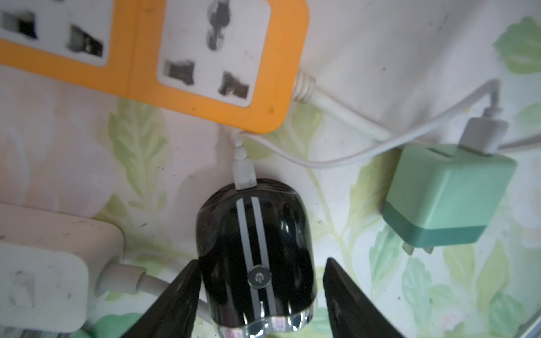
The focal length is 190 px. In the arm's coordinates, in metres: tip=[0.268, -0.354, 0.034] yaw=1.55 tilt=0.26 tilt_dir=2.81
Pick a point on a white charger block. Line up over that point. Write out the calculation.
White charger block: pixel (44, 278)
Spot straight below the gripper: (264, 270)
Gap right in the picture ≈ -0.096 m
Gap up in the picture ≈ 0.007 m (measured parallel to the ground, though from here the point appears below the landing spot)
Picture right, in the arm's axes = (cos(yaw), sin(yaw)) = (cos(1.55), sin(1.55)) = (0.021, 1.000)
Picture up, in the arm's axes = (-sin(yaw), cos(yaw)) = (-1.000, 0.021)
Move = gap right · picture right + gap up · picture up = -0.096 · (0.021, 1.000) + 0.007 · (-1.000, 0.021) = (-0.009, -0.096) m
New position = tip + move = (0.268, -0.354) + (-0.009, -0.096) = (0.259, -0.450) m
Length of the move = √((-0.009)² + (-0.096)²) = 0.096 m
Lined up before moving (within 0.02 m)? 0.096 ≥ 0.02, so no
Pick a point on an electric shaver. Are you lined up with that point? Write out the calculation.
Electric shaver: pixel (254, 263)
Spot straight below the gripper: (264, 270)
Gap right in the picture ≈ -0.005 m
Gap up in the picture ≈ 0.015 m
Picture right, in the arm's axes = (cos(yaw), sin(yaw)) = (cos(1.55), sin(1.55)) = (0.021, 1.000)
Picture up, in the arm's axes = (-sin(yaw), cos(yaw)) = (-1.000, 0.021)
Move = gap right · picture right + gap up · picture up = -0.005 · (0.021, 1.000) + 0.015 · (-1.000, 0.021) = (-0.015, -0.005) m
New position = tip + move = (0.268, -0.354) + (-0.015, -0.005) = (0.253, -0.359) m
Length of the move = √((-0.015)² + (-0.005)²) = 0.016 m
Lined up (within 0.02 m)? 0.016 < 0.02, so yes
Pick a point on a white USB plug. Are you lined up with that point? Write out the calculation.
White USB plug: pixel (244, 172)
Spot straight below the gripper: (264, 270)
Gap right in the picture ≈ -0.010 m
Gap up in the picture ≈ 0.045 m
Picture right, in the arm's axes = (cos(yaw), sin(yaw)) = (cos(1.55), sin(1.55)) = (0.021, 1.000)
Picture up, in the arm's axes = (-sin(yaw), cos(yaw)) = (-1.000, 0.021)
Move = gap right · picture right + gap up · picture up = -0.010 · (0.021, 1.000) + 0.045 · (-1.000, 0.021) = (-0.045, -0.009) m
New position = tip + move = (0.268, -0.354) + (-0.045, -0.009) = (0.223, -0.363) m
Length of the move = √((-0.045)² + (-0.009)²) = 0.046 m
Lined up (within 0.02 m)? 0.046 ≥ 0.02, so no
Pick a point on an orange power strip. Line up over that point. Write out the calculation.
Orange power strip: pixel (140, 82)
Spot straight below the gripper: (264, 270)
Gap right in the picture ≈ -0.045 m
Gap up in the picture ≈ 0.081 m
Picture right, in the arm's axes = (cos(yaw), sin(yaw)) = (cos(1.55), sin(1.55)) = (0.021, 1.000)
Picture up, in the arm's axes = (-sin(yaw), cos(yaw)) = (-1.000, 0.021)
Move = gap right · picture right + gap up · picture up = -0.045 · (0.021, 1.000) + 0.081 · (-1.000, 0.021) = (-0.082, -0.043) m
New position = tip + move = (0.268, -0.354) + (-0.082, -0.043) = (0.186, -0.397) m
Length of the move = √((-0.082)² + (-0.043)²) = 0.093 m
Lined up before moving (within 0.02 m)? 0.093 ≥ 0.02, so no
